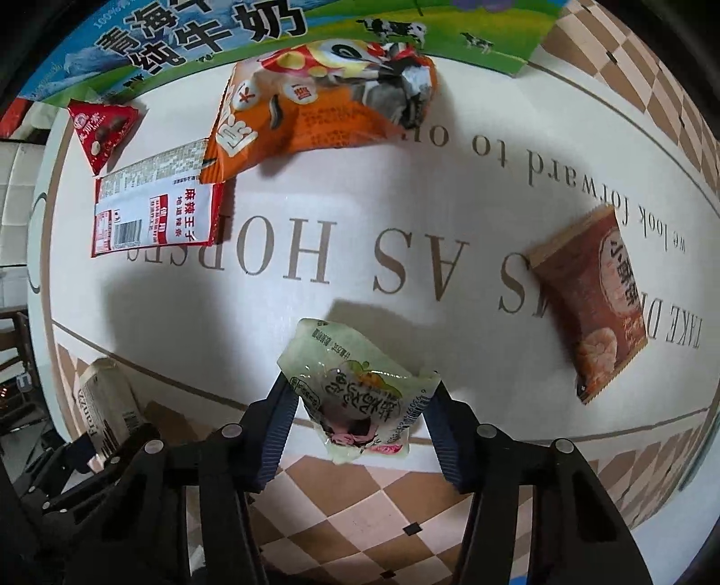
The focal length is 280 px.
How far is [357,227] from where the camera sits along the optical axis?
0.116 meters

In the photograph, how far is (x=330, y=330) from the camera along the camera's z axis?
103 millimetres

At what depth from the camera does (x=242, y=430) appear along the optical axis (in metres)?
0.076

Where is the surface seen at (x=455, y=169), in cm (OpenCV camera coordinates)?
(4.4, -6.1, 10.7)

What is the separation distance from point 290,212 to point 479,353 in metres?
0.109

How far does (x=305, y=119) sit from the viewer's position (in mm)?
94

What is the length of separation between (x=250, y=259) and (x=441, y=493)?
6.77 inches

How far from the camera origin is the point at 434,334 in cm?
12.0

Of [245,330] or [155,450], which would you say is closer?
[155,450]

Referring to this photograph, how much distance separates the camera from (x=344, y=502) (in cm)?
14.6

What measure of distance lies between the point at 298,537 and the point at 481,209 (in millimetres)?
255

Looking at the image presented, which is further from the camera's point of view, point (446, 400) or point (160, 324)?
point (160, 324)

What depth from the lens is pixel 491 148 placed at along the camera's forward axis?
10.3 centimetres

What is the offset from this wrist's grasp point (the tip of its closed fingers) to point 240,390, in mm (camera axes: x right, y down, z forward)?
(-64, 9, 7)

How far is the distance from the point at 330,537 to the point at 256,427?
0.159 m

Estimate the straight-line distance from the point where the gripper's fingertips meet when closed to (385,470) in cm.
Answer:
5.8

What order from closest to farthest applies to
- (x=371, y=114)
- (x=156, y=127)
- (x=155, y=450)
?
(x=155, y=450)
(x=371, y=114)
(x=156, y=127)

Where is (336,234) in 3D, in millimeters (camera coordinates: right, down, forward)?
(-9, -31, 118)

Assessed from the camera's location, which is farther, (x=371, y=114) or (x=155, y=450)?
(x=371, y=114)

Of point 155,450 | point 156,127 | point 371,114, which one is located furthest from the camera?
point 156,127

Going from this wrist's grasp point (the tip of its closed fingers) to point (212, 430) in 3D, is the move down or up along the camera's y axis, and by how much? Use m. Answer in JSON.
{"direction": "down", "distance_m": 0.042}

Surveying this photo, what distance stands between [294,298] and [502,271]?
9.5cm

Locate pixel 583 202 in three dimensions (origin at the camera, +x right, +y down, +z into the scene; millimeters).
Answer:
(118, -54, 101)

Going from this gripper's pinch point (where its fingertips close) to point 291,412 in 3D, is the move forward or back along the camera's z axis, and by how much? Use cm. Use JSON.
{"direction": "back", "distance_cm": 2.3}

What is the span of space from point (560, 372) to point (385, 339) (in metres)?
0.100

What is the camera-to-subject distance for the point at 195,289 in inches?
5.08

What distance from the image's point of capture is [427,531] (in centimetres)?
14.7
